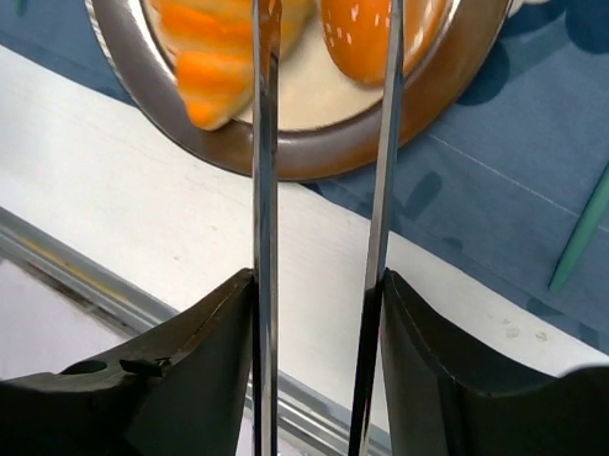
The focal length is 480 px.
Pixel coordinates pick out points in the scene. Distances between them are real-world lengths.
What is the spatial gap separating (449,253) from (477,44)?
0.355ft

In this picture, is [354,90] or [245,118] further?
[245,118]

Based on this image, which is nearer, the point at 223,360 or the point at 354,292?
the point at 223,360

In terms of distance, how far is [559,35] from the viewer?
0.693ft

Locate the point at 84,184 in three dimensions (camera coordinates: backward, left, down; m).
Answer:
(-0.343, 0.152, -0.030)

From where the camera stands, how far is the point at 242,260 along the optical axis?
312mm

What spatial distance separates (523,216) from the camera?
9.35 inches

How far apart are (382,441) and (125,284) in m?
0.208

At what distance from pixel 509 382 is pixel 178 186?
27.7 cm

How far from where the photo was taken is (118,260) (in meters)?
0.350

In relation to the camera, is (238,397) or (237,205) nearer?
(238,397)

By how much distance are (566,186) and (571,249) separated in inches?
1.26

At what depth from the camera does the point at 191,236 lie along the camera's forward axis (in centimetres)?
32.1

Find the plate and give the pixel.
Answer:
(285, 152)

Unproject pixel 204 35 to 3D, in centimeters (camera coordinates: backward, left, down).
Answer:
(-22.2, 4.5, -8.8)

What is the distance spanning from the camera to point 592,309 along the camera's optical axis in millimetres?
237

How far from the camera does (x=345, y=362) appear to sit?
30.3cm

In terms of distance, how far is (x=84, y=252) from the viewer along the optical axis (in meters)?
0.360
